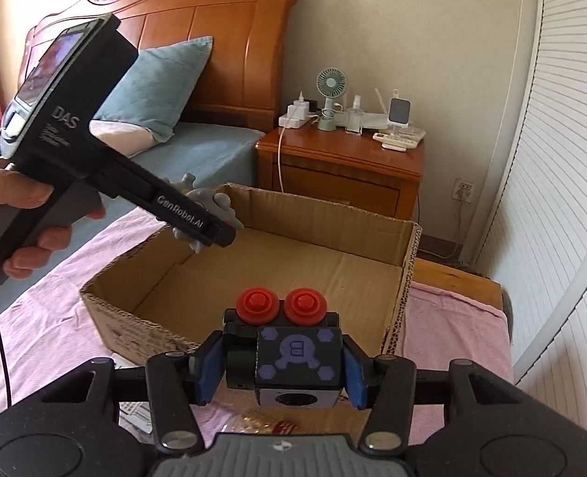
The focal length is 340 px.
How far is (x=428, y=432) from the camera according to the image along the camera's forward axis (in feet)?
0.792

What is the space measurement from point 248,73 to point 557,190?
0.994 meters

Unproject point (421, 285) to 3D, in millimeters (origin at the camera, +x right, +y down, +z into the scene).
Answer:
(155, 55, 396)

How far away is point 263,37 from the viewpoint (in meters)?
1.014

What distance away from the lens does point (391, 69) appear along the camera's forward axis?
109.5cm

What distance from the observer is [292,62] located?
1175 millimetres

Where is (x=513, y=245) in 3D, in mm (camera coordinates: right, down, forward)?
(668, 10, 897)

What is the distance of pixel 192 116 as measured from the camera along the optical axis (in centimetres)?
120.6

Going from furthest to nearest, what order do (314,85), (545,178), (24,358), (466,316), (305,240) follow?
1. (314,85)
2. (545,178)
3. (305,240)
4. (466,316)
5. (24,358)

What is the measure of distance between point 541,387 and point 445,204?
0.936 metres

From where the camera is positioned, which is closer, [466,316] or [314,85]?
[466,316]

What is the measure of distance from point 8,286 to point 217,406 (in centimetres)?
49.8

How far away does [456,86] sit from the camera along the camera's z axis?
41.18 inches

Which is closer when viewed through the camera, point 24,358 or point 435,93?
point 24,358

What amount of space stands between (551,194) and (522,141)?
36.9 centimetres

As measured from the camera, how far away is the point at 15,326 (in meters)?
0.302

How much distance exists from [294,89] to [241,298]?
4.041ft

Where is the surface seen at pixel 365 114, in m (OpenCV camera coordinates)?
(0.256, -0.440, 1.151)

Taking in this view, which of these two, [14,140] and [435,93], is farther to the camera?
[435,93]

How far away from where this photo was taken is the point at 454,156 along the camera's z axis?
117.7cm

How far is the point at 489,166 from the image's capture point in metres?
1.139

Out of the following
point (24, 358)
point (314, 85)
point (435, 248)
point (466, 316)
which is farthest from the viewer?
point (435, 248)

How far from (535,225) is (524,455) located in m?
0.931
